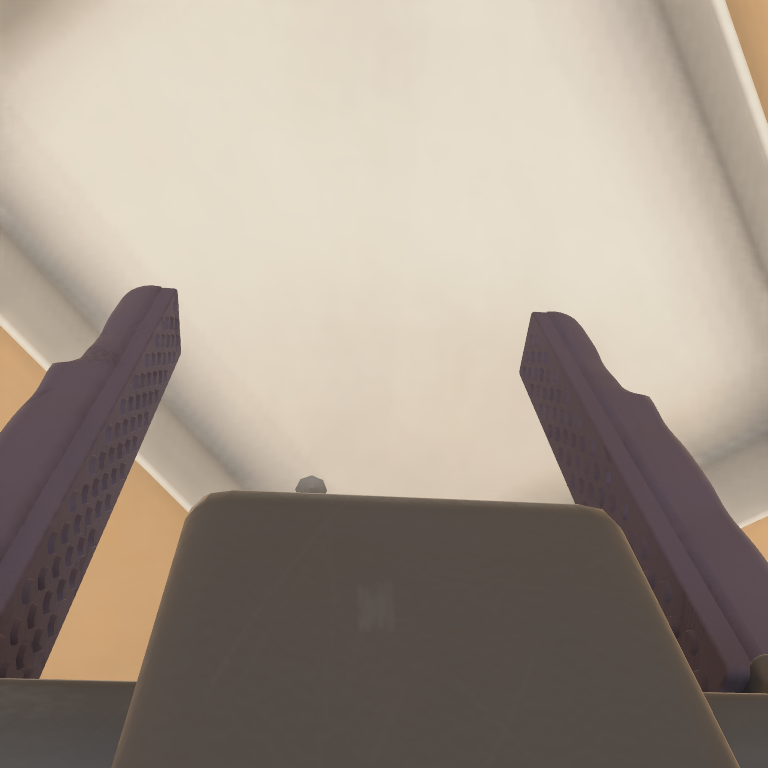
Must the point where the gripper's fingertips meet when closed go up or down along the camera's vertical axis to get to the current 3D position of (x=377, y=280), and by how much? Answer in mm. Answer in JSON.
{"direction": "up", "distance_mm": 32}

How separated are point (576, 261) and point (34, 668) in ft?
0.866

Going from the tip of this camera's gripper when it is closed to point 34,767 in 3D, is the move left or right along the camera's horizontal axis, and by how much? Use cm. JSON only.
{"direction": "left", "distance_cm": 2.0}

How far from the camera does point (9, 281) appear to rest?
10.58 inches

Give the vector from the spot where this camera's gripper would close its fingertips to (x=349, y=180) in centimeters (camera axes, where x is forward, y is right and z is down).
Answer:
(11.5, -0.7, -6.8)

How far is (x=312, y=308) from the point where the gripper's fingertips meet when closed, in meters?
0.144

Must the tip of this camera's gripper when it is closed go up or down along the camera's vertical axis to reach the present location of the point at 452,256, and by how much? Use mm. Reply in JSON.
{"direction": "up", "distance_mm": 41}

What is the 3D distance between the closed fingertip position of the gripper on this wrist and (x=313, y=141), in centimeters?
13.6

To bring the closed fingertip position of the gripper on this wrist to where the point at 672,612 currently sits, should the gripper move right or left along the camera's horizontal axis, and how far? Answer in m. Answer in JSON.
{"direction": "right", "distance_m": 0.045}

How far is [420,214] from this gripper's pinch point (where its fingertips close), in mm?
137

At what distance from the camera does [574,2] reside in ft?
0.840

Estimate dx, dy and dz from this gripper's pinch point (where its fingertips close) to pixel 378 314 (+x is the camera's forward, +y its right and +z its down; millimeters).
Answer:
(143, 4, -18)

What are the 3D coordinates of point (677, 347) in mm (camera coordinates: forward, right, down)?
(326, 134, -17)

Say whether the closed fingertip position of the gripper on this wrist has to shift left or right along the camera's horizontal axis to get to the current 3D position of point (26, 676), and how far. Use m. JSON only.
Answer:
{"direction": "left", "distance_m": 0.036}

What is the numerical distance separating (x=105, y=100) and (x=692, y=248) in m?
0.242

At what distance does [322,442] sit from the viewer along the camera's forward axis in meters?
0.342

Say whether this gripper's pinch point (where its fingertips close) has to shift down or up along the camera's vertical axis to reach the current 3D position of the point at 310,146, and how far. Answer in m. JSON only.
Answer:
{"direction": "up", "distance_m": 0.079}

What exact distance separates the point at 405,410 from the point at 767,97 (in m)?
0.195

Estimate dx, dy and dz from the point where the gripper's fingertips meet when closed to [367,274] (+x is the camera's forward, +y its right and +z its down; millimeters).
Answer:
(134, 0, -34)

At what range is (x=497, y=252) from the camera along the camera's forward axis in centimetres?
30.0
